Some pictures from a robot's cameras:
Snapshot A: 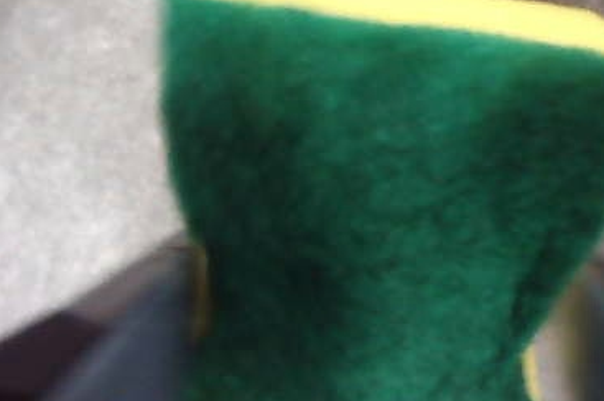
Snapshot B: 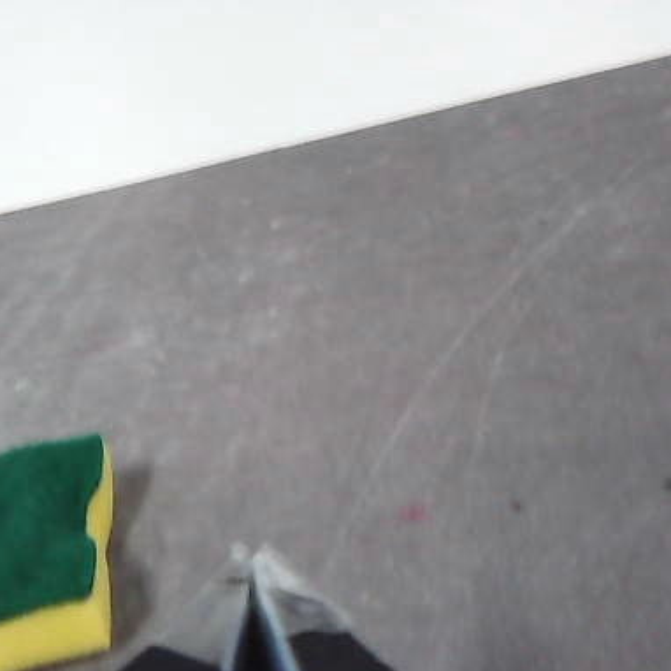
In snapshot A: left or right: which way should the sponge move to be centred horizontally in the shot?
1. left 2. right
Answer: 1.
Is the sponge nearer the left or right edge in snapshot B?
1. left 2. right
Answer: 1.
